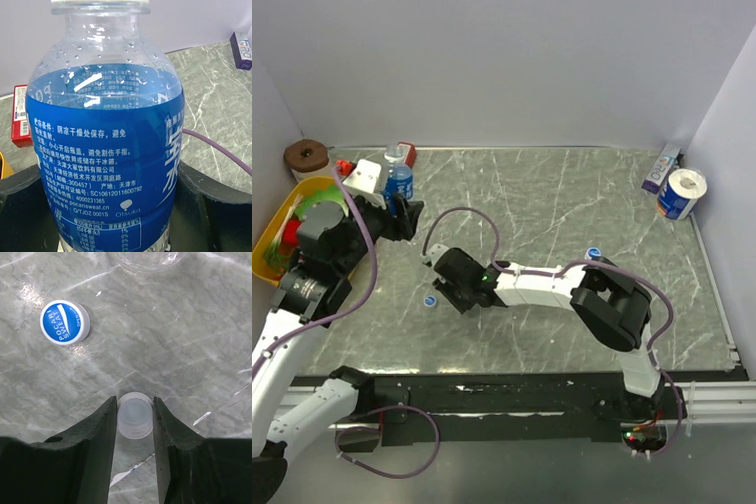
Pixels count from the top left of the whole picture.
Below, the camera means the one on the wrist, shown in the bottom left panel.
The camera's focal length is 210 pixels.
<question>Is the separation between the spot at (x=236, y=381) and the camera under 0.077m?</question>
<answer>No</answer>
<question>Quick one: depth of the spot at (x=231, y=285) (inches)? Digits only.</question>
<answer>5.5</answer>
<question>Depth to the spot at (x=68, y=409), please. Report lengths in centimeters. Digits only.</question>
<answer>16.9</answer>
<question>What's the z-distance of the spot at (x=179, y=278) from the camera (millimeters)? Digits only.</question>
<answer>140</answer>
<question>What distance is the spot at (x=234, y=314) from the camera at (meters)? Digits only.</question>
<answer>0.144</answer>
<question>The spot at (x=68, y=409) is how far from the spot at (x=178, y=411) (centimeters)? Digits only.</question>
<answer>8.8</answer>
